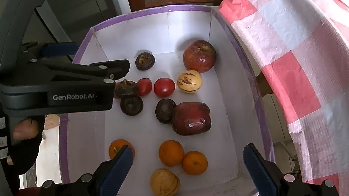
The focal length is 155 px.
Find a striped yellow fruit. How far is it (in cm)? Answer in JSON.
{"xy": [189, 81], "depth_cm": 26.2}
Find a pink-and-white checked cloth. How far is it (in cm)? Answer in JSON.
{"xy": [313, 59], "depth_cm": 9.1}
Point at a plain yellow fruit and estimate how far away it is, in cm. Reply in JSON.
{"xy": [164, 183], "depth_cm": 19.3}
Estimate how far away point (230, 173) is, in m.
0.236
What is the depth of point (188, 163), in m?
0.220
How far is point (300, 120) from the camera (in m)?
0.106
